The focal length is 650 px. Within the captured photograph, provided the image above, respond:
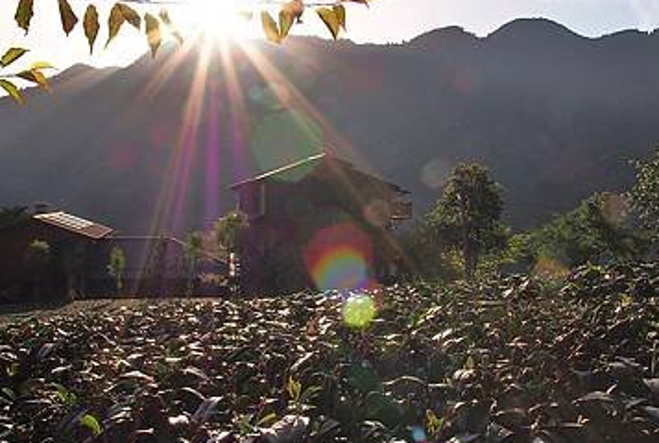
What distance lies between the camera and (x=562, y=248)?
2616 inches

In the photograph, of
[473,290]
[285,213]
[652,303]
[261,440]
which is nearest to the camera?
[261,440]

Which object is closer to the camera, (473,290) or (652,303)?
(652,303)

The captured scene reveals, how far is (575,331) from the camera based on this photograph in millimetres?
4290

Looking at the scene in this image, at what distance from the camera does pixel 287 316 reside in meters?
6.28

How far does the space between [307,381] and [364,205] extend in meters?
39.6

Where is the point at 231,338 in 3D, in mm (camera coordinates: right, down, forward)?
(-759, 903, 5031)

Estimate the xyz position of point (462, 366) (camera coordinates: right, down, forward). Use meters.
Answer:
(0.83, 0.91, 4.12)

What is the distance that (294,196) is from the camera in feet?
140

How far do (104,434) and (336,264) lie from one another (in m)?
38.5

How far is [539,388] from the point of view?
3.53m

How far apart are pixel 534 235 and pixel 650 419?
76.0m

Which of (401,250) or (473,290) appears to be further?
(401,250)

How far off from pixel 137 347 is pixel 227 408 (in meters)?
1.89

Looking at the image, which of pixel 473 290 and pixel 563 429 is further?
pixel 473 290

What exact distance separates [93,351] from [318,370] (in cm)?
240

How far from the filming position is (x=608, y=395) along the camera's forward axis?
126 inches

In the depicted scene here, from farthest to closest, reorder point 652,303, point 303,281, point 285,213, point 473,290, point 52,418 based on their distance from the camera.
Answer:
1. point 285,213
2. point 303,281
3. point 473,290
4. point 652,303
5. point 52,418

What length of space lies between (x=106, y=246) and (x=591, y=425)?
58722 mm

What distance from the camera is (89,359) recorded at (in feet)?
16.3

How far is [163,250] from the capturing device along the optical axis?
2198 inches

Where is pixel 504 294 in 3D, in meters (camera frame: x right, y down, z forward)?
(1.53, 0.63, 5.71)

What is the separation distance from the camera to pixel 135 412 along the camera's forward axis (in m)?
3.35
